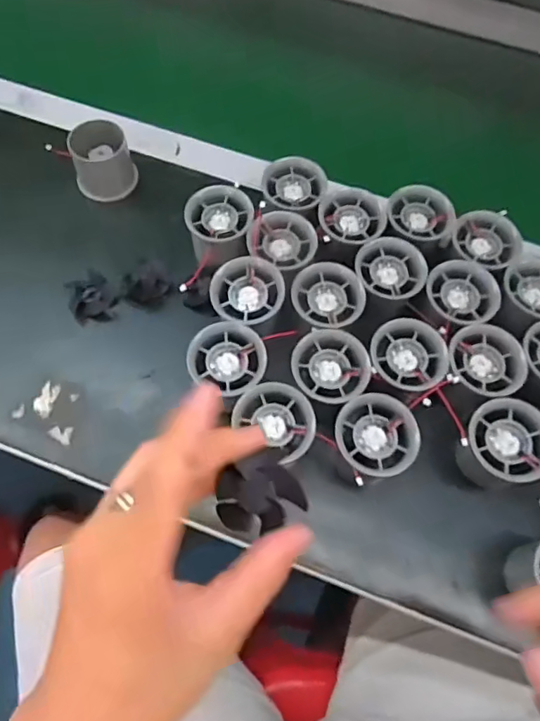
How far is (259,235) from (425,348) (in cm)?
16.0

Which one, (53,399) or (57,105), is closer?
(53,399)

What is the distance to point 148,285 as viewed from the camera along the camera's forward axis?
45.4 cm

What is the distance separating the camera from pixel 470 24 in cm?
74.6

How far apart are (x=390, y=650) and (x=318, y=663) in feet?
0.55

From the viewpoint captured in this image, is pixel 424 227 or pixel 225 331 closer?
pixel 225 331

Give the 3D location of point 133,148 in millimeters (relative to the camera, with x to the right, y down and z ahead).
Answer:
(-136, -211, 529)

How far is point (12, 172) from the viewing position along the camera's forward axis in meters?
0.52

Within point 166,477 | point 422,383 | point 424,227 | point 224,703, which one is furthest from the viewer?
point 224,703

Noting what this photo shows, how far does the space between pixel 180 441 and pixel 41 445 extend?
0.833ft

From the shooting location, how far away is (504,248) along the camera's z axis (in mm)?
461

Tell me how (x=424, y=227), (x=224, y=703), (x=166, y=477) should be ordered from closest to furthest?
(x=166, y=477) → (x=424, y=227) → (x=224, y=703)

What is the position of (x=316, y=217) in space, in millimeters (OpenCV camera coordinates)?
(39, -120, 453)

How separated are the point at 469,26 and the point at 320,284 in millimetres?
575

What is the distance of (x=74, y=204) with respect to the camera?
51.6 cm

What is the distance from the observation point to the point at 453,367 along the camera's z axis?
0.41m

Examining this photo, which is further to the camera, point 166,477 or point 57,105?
point 57,105

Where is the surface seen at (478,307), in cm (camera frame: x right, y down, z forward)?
(16.6, -4.3, 43.9)

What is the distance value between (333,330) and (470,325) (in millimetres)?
105

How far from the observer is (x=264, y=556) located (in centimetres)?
24.0

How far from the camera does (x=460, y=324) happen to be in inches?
16.60

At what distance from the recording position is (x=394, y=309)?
427 millimetres

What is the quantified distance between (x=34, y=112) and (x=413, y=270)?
407mm
